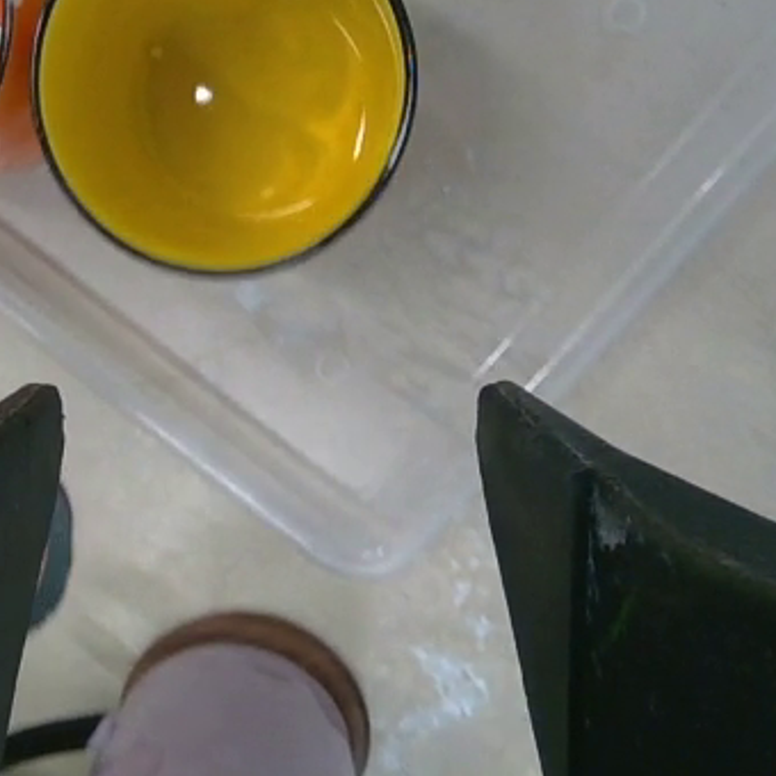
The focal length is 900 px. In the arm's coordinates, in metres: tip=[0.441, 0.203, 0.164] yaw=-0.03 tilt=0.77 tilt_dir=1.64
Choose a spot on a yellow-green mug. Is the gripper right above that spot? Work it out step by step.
Yellow-green mug: pixel (227, 62)
Spot straight below the gripper: (315, 295)
Error right in the image ≈ -0.027 m
Error up in the image ≈ 0.074 m
Image right, in the arm's axes = (cos(yaw), sin(yaw)) = (cos(-0.03), sin(-0.03)) = (1.000, -0.030)
Image up, in the arm's axes = (-sin(yaw), cos(yaw)) = (0.030, 1.000)
Move = error right * image right + error up * image up = -0.027 * (1.000, -0.030) + 0.074 * (0.030, 1.000) = (-0.025, 0.075) m
Goal = tip + move = (0.441, 0.203) + (-0.025, 0.075) = (0.416, 0.278) m
Length of the move = sqrt((-0.025)^2 + 0.075^2) = 0.079 m
Lined up (within 0.02 m)? 0.079 >= 0.02, so no
